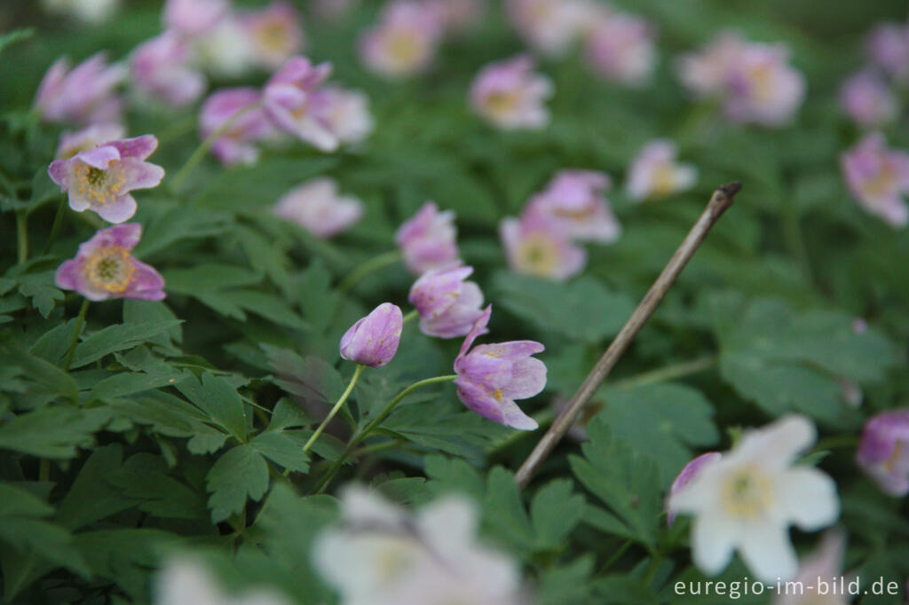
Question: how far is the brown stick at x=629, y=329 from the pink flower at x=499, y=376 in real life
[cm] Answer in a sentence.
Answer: It's about 3.8 cm.

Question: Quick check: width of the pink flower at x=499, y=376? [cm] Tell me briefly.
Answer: Somewhere near 2.8 cm.

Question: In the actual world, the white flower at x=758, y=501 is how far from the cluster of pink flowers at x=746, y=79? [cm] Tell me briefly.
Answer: About 31.3 cm apart.

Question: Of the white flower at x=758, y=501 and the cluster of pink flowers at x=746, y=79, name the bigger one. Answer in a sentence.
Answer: The cluster of pink flowers is physically larger.

